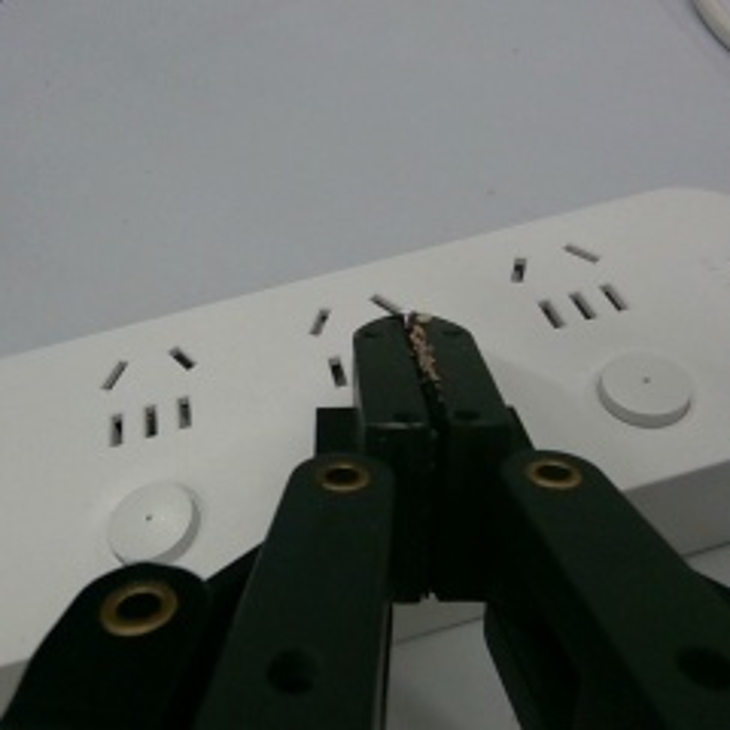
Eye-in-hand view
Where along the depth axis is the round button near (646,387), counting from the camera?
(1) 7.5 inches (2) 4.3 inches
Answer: 2
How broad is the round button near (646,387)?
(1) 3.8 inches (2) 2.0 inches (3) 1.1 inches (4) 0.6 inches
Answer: 4
